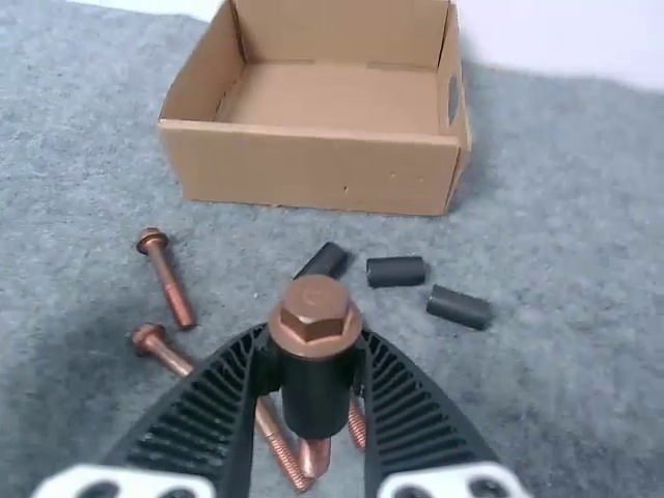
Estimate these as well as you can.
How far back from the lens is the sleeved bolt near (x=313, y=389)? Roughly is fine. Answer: roughly 117 mm
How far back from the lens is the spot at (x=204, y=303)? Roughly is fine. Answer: roughly 288 mm
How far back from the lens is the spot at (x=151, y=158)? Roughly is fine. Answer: roughly 367 mm
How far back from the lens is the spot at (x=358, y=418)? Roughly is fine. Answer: roughly 240 mm
